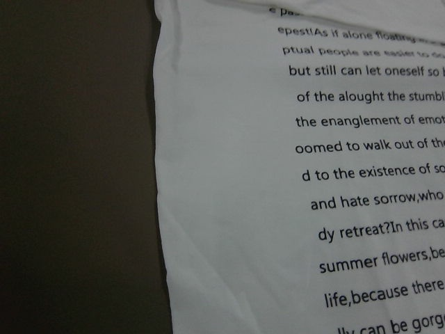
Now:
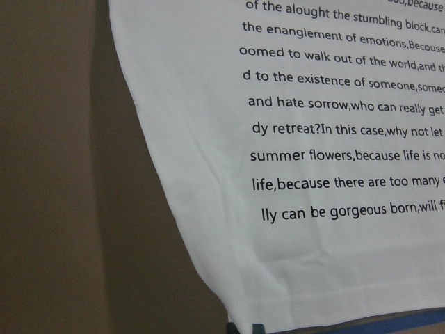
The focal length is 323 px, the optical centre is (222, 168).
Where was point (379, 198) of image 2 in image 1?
out of view
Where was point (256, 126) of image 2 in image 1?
[322, 232]
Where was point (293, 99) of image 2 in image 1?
[358, 197]
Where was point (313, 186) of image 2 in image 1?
[391, 295]
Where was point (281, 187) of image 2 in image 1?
[356, 300]
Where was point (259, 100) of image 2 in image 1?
[321, 203]
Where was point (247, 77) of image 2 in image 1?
[307, 178]
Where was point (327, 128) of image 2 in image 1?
[398, 226]
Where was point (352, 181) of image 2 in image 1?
[431, 284]
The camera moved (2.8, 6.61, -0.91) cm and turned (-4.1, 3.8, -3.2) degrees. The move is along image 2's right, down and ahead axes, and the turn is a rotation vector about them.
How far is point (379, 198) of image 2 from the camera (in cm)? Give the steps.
Match in image 1: out of view, so can't triangulate
Depth ≈ 26.4 cm
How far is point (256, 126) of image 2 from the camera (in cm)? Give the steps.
Match in image 1: (322, 232)
Lens distortion: small
Corrected for the turn = (322, 232) rotated by (4.1, -3.8, 3.2) degrees = (295, 212)
Parallax in y = 212 - 126 = 86 px
Pixels from centre = 212 - 168 = 44 px
Depth = (focal length · move down - pixels from centre · move ahead) / parallax = (323 · 6.61 - 44 · (-0.91)) / 86 = (2135.03 - (-40.04)) / 86 = 2175.07 / 86 = 25.3 cm
